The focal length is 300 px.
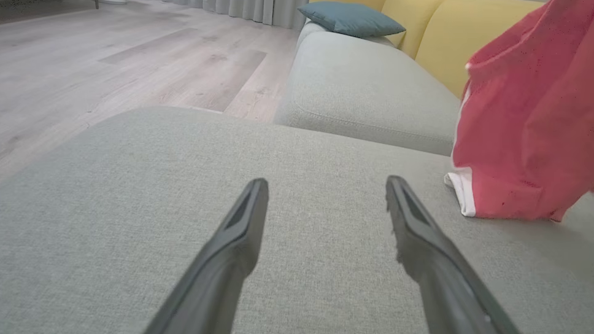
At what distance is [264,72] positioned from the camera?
191.4 cm

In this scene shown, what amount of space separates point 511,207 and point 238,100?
130.8 cm

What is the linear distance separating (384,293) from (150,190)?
0.757ft

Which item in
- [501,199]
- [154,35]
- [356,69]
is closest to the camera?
[501,199]

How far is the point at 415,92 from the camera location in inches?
30.64

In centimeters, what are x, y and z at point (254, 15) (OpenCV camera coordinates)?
(-48.6, -177.3, 349.0)

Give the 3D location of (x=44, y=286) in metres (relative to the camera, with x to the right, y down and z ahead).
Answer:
(-0.167, 0.079, 0.208)

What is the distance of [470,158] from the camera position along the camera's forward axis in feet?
1.08

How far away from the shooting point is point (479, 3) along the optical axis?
1057 mm

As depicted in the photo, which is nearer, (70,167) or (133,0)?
(70,167)

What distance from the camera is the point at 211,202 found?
289mm

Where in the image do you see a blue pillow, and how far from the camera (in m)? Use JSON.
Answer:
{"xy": [349, 18], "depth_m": 1.576}

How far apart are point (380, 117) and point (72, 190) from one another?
54.5cm

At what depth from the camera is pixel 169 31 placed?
7.712 ft

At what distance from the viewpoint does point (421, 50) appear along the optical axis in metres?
1.47

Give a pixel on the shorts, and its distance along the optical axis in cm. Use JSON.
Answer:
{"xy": [553, 110], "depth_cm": 26.6}

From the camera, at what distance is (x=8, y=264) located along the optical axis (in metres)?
0.22

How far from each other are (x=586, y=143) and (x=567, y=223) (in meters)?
0.13

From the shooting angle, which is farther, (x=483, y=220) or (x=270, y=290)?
(x=483, y=220)
